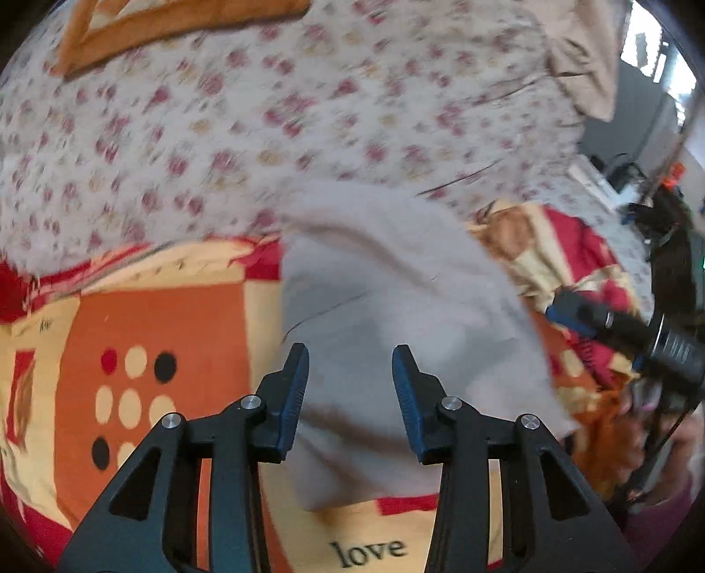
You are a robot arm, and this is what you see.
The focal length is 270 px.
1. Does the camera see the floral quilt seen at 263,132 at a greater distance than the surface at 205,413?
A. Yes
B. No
A
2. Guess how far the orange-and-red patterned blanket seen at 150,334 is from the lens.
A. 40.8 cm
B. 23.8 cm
B
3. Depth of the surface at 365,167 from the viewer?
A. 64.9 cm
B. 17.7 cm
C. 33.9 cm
C
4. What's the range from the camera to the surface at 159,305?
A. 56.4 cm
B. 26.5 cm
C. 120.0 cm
B
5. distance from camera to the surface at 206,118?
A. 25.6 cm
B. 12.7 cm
A
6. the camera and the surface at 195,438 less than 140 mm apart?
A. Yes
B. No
A
